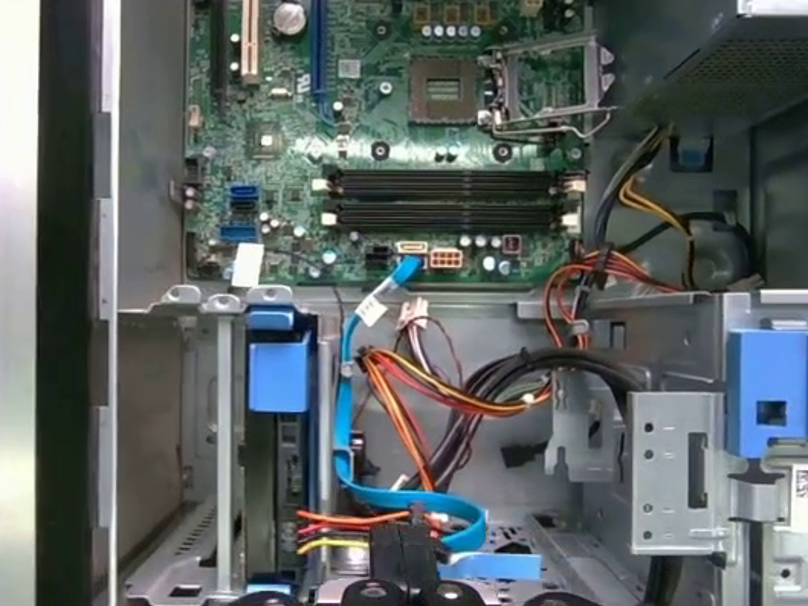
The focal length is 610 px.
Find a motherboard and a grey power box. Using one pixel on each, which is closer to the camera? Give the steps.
Motherboard: at (391, 104), depth ≈ 37.1 cm
Grey power box: at (721, 31), depth ≈ 24.0 cm
Compare the depths: 24.0 < 37.1
Closer to the camera: grey power box
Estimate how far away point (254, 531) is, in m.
0.233
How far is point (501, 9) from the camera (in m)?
0.370
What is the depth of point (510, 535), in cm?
36.0
